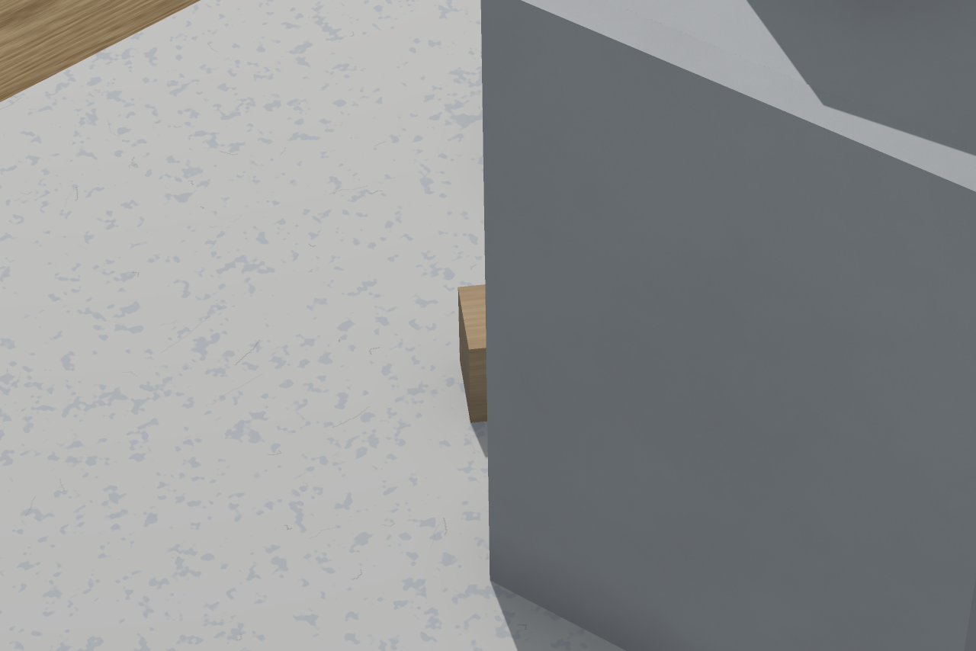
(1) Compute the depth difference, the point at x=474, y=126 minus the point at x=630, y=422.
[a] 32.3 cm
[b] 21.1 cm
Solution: [a]
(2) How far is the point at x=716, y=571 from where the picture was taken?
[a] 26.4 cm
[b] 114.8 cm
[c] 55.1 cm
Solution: [b]
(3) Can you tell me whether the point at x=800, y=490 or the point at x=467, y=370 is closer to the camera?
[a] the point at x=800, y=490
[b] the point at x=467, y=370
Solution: [a]
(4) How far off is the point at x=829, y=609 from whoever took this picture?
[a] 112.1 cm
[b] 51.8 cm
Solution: [a]
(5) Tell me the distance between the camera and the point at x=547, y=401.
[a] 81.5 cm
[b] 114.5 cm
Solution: [b]
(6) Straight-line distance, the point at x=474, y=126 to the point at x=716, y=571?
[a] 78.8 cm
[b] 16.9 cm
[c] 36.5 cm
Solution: [c]
